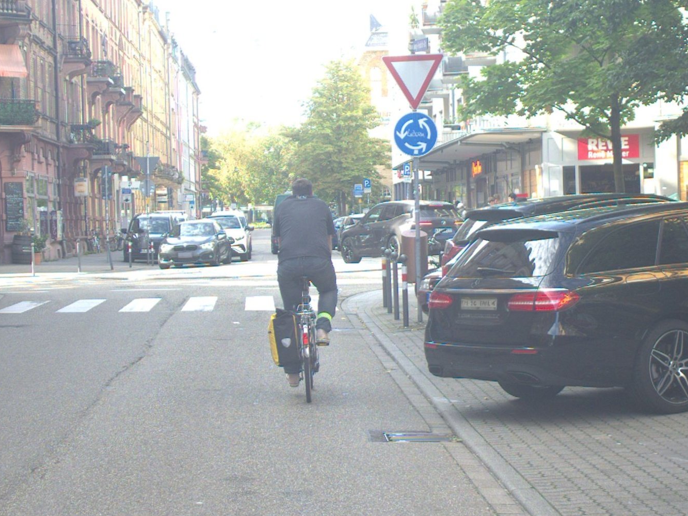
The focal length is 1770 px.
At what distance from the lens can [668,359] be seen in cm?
1243

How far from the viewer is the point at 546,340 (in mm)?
12303

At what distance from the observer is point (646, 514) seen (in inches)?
345

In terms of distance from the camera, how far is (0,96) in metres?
57.9

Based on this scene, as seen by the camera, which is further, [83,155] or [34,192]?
[83,155]

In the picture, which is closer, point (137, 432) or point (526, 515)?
point (526, 515)

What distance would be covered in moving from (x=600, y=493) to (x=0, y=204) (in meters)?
59.2

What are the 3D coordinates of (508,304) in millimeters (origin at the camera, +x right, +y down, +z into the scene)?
(1180, 331, 12754)

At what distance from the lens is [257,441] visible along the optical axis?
12035mm

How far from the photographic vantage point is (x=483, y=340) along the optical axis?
12.9 metres

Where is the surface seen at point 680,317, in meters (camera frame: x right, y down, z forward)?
(2.36, 0.41, 12.45)

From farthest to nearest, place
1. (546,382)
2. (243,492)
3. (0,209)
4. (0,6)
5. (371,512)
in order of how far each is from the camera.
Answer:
(0,209)
(0,6)
(546,382)
(243,492)
(371,512)

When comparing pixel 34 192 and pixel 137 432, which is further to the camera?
pixel 34 192

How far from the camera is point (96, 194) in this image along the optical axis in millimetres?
77567

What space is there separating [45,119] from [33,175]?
77.6 inches

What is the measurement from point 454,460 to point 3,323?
14929 mm

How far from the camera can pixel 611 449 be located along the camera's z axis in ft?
37.1

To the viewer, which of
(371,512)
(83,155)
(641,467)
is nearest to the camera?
(371,512)

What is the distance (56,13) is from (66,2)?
3.47 metres

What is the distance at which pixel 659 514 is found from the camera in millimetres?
8755

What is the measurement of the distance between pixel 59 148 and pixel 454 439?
53.9 meters

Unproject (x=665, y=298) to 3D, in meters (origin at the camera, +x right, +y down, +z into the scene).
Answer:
(2.29, 0.29, 12.64)

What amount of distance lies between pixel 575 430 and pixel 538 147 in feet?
145
